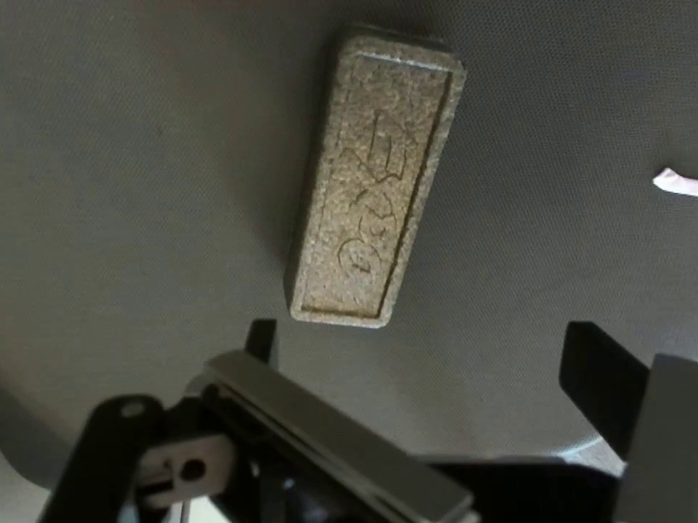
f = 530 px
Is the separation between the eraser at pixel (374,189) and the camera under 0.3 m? Yes
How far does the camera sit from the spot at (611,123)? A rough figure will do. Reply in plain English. 0.25 m.
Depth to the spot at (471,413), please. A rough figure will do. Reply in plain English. It's about 0.33 m away.
